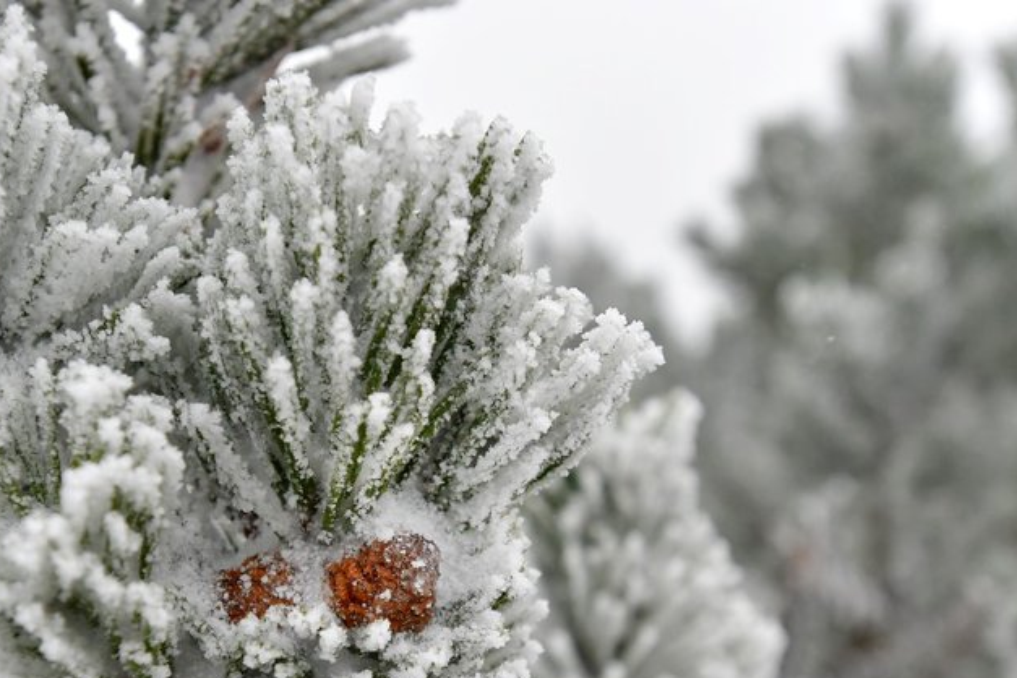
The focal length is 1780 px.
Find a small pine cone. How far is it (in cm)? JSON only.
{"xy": [386, 584], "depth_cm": 34.9}
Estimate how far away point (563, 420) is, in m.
0.36
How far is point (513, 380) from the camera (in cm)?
35.6
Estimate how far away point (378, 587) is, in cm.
34.9
